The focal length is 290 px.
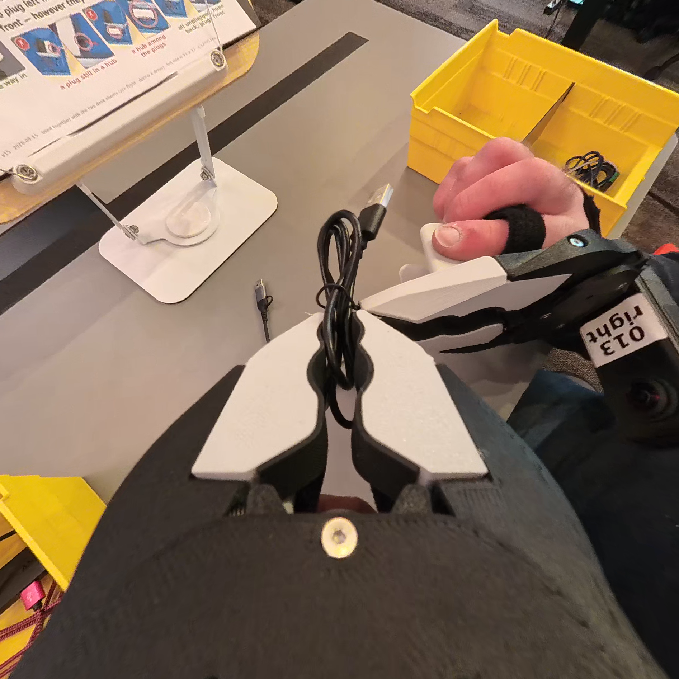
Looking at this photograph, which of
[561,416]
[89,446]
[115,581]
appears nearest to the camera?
[115,581]

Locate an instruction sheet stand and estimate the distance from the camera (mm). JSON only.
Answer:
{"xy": [183, 231], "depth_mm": 406}

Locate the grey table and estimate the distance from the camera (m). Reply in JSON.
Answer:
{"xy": [295, 142], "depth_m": 0.476}

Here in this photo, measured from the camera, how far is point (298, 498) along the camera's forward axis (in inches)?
11.94

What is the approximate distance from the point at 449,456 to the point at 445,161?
0.456 metres

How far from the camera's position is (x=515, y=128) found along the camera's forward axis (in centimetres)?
47.7

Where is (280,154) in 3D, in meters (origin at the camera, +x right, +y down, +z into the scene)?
(-0.095, -0.301, 0.468)

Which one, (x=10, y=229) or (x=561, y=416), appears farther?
(x=10, y=229)

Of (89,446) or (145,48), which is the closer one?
(145,48)

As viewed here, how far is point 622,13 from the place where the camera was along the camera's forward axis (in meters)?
1.717

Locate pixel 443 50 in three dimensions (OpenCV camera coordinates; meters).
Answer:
(0.202, -0.558, 0.551)

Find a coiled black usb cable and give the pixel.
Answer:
(338, 254)

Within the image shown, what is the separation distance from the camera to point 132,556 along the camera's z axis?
0.167ft

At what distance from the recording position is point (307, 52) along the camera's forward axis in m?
0.552

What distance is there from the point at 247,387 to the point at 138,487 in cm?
3.3

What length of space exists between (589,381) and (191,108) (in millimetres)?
1371

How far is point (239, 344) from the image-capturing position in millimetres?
365

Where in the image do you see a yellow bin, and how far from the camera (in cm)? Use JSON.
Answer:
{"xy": [481, 86], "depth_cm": 46.4}

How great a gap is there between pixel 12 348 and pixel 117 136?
1.013 feet

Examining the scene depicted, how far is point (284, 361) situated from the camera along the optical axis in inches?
3.75

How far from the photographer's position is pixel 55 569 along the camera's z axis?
0.205 meters
